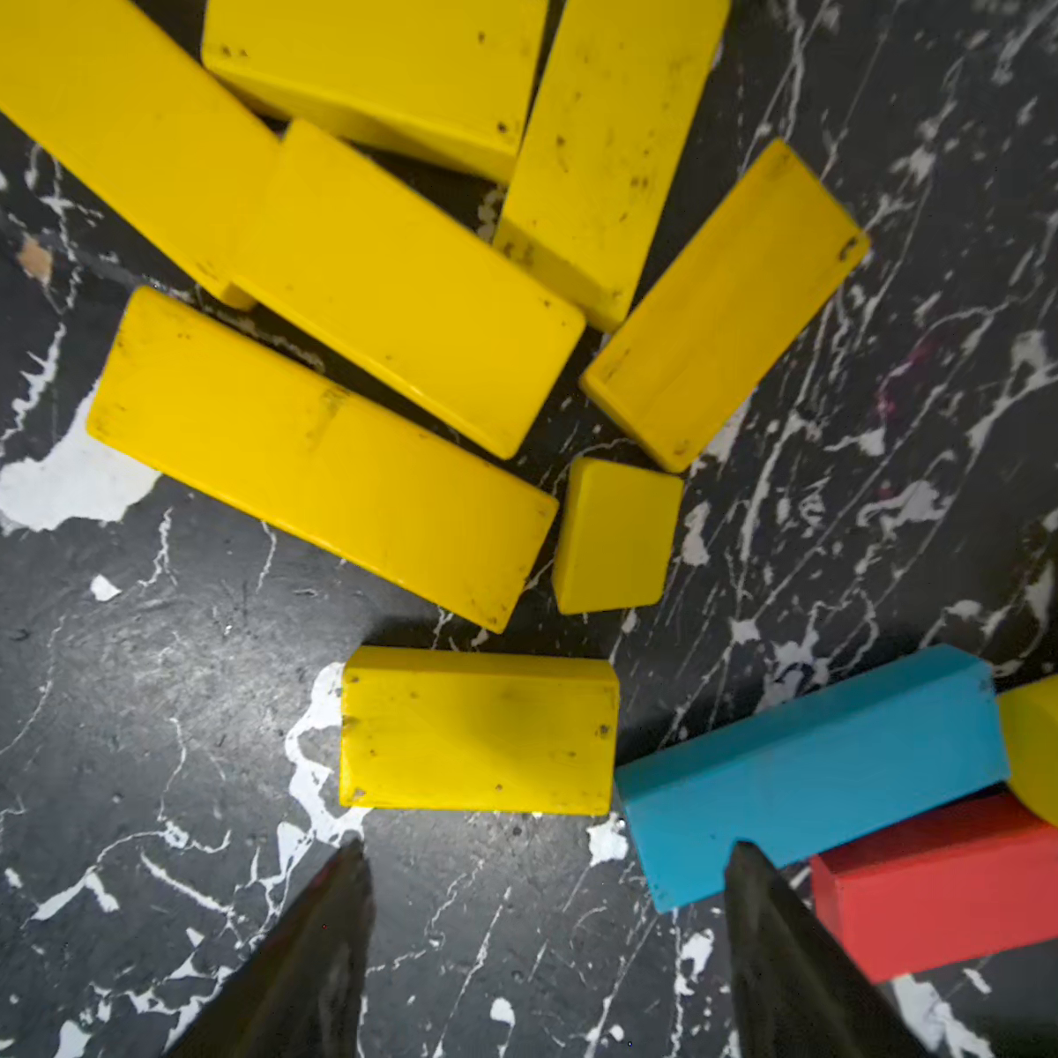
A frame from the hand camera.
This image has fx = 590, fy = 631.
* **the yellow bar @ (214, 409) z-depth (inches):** 4.6
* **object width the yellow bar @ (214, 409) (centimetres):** 2.9
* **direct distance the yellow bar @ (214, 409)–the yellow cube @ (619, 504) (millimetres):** 81
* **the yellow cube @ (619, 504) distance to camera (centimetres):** 12.1
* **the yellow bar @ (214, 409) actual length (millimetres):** 89
